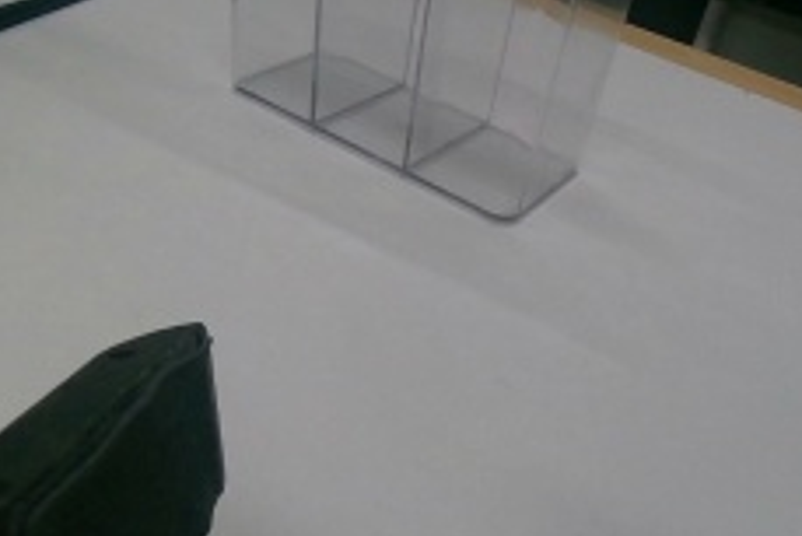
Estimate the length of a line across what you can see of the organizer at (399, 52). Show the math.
Real size ≈ 13.6 cm
Edges: (236, 52), (611, 52)
Size in the image = 611 − 236 = 375 px
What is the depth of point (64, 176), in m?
0.230
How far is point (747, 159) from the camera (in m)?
0.334
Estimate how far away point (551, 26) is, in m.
0.212
